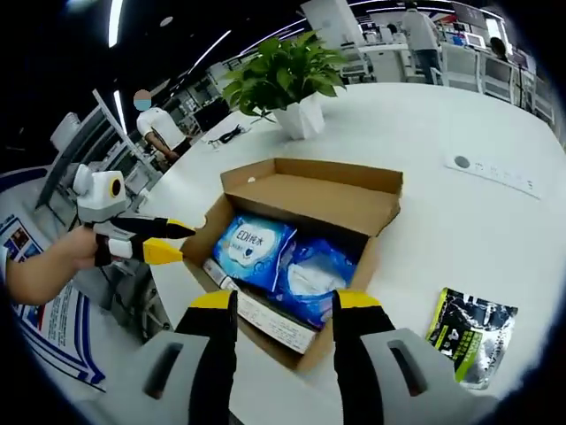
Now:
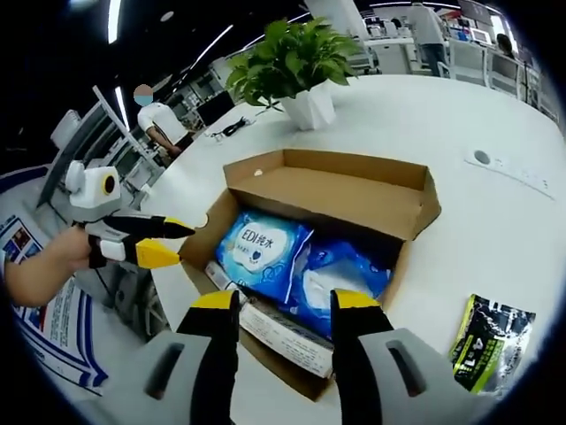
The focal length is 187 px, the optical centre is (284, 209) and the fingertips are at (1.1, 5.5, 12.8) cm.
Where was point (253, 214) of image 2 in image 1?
[246, 217]
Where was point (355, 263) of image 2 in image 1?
[329, 257]
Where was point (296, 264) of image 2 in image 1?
[283, 259]
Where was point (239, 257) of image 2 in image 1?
[234, 254]
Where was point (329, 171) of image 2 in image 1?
[314, 178]
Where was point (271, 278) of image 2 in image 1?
[261, 271]
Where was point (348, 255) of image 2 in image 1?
[323, 250]
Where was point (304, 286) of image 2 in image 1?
[289, 277]
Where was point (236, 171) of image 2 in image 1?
[232, 178]
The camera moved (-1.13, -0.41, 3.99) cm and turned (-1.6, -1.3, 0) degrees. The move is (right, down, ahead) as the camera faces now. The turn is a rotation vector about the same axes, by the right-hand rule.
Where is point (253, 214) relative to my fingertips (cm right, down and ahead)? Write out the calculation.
Match in image 1: (246, 217)
Lens distortion: small
Corrected for the turn = (246, 217) rotated by (1.6, 1.3, 0) degrees = (250, 212)
Shift in x = 250 - 253 = -3 px, too small to triangulate
Depth by eye ~ 32.7 cm
Right of the camera = (x - centre x) * depth / focal length = (253 - 284) * 32.7 / 187 = -5.4 cm
Down from the camera = (y - centre y) * depth / focal length = (214 - 209) * 32.7 / 187 = 0.9 cm
From the fingertips = (right, down, depth) - fingertips = (-5.4, 0.9, 32.7) - (1.1, 5.5, 12.8) = (-6.5, -4.6, 19.9) cm
Would the fingertips close on that exact spot? no
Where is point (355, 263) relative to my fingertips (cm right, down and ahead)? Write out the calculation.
Match in image 1: (329, 257)
Lens distortion: too large to triangulate
Depth by eye ~ 17.2 cm
Right of the camera ~ 7.1 cm
Down from the camera ~ 5.4 cm
From the fingertips = (right, down, depth) - fingertips = (7.1, 5.4, 17.2) - (1.1, 5.5, 12.8) = (6.0, -0.1, 4.4) cm
Would the fingertips close on that exact spot? no
